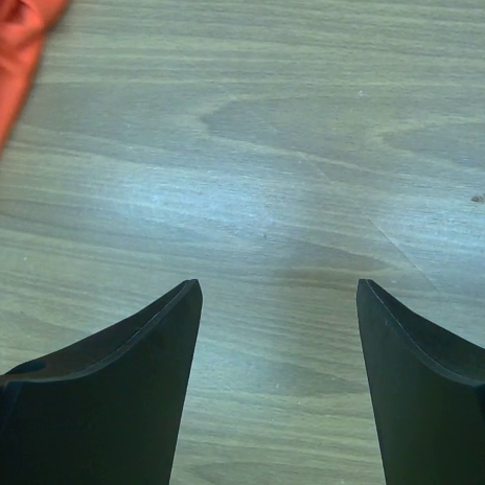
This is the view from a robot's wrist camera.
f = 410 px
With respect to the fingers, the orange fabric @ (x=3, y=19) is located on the left.
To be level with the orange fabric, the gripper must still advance 186 mm.
